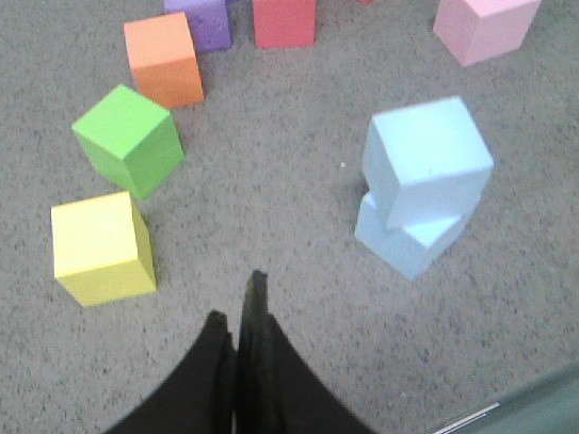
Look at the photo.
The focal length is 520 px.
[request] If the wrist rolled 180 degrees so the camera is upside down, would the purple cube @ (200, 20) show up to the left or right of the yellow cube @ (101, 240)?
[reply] Left.
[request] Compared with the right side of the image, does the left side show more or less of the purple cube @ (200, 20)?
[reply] More.
